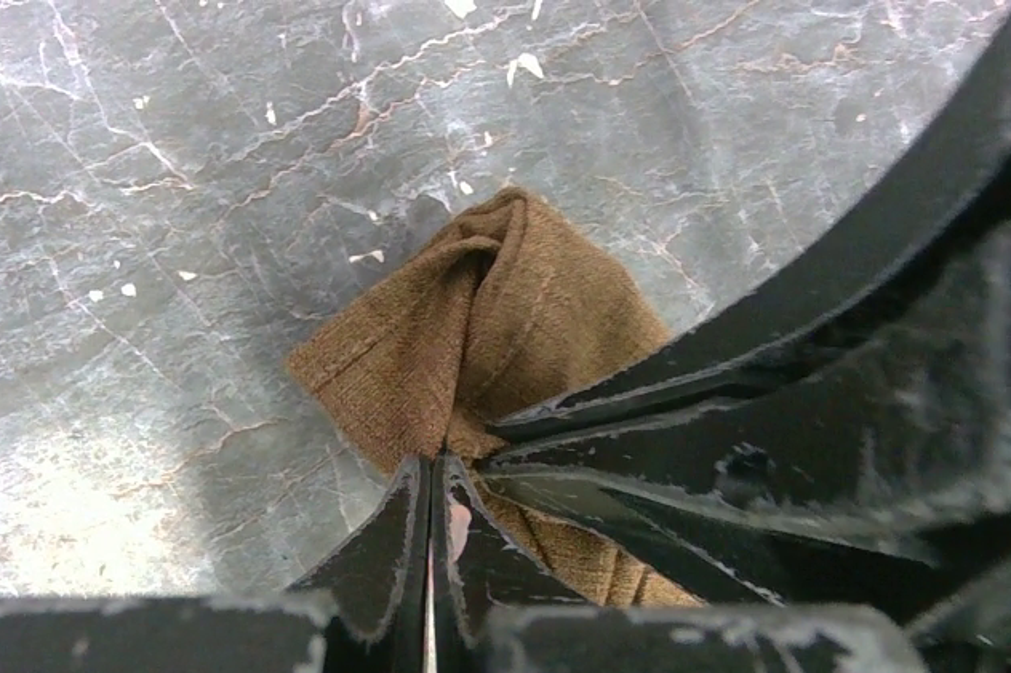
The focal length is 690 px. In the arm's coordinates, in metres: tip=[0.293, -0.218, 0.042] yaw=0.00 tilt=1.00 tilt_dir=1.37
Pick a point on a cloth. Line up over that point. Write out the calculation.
Cloth: pixel (507, 318)
Spot straight below the gripper: (397, 467)
Error right in the picture ≈ 0.017 m
Error up in the picture ≈ 0.034 m
Picture right, in the arm's axes = (cos(yaw), sin(yaw)) = (cos(0.00), sin(0.00)) = (1.000, 0.000)
Picture up, in the arm's axes = (-sin(yaw), cos(yaw)) = (0.000, 1.000)
Move = error right * picture right + error up * picture up = 0.017 * (1.000, 0.000) + 0.034 * (0.000, 1.000) = (0.017, 0.034) m
Target = tip + move = (0.293, -0.218) + (0.017, 0.034) = (0.310, -0.184) m
Length of the move = sqrt(0.017^2 + 0.034^2) = 0.038 m
Lined up before moving (within 0.02 m)? 0.038 >= 0.02, so no
